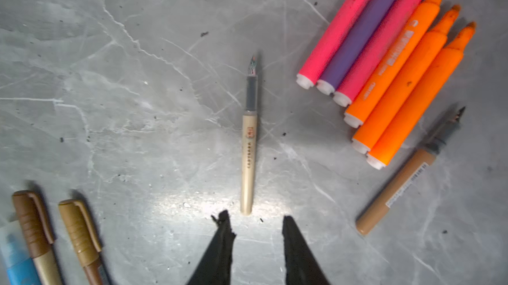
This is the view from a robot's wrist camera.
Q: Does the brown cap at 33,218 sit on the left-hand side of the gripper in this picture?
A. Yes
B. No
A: A
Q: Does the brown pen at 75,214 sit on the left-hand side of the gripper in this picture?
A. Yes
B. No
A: A
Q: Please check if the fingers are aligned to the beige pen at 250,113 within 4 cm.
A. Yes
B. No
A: A
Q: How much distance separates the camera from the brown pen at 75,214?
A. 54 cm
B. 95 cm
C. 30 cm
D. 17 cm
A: D
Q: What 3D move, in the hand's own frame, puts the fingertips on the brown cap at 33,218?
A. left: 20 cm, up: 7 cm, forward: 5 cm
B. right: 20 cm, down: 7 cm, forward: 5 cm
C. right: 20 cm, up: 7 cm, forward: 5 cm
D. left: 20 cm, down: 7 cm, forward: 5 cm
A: D
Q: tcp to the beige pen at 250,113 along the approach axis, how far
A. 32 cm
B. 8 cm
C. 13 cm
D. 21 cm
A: B
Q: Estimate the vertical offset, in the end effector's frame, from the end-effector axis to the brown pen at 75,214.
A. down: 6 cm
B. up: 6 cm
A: A
